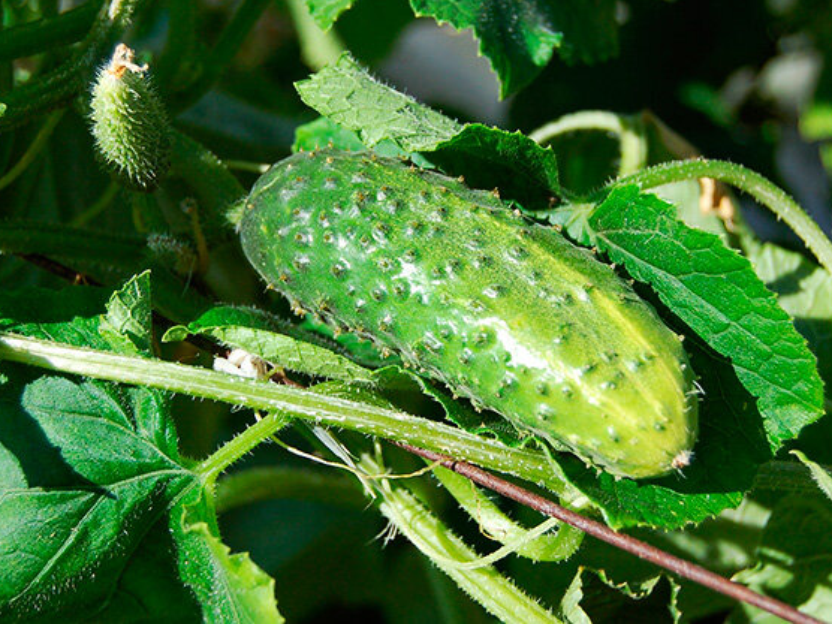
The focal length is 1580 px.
Along whichever side is longest, how long is the young cucumber at (478, 304)?
Answer: 0.100 m
Grasp planning: width of the young cucumber at (478, 304)?
Answer: 0.036 m
